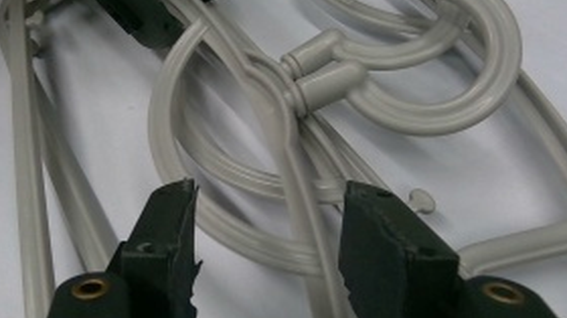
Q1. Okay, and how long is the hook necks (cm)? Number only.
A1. 3.0

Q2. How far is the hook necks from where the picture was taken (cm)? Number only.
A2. 17.4

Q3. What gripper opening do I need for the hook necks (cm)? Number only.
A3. 1.4

